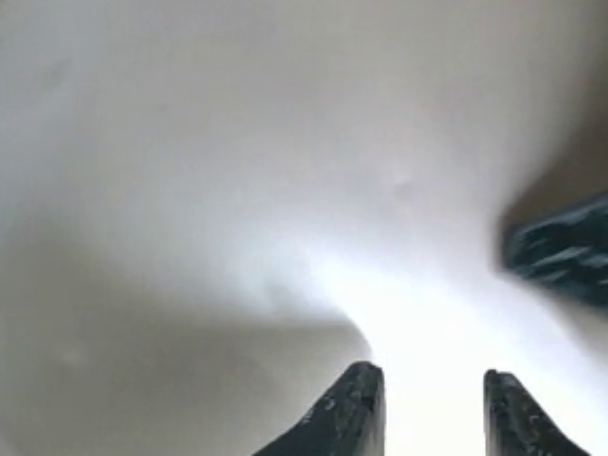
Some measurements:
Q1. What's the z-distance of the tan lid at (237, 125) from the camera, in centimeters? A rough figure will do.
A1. Approximately 17 cm.

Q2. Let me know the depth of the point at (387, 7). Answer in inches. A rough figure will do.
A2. Roughly 7 in.

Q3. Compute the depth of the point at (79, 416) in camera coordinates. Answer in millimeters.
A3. 160 mm.

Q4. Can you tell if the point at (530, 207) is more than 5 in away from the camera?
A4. Yes

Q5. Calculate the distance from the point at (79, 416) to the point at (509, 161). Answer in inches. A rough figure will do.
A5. Around 4 in.

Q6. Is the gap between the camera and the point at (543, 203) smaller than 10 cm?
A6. No

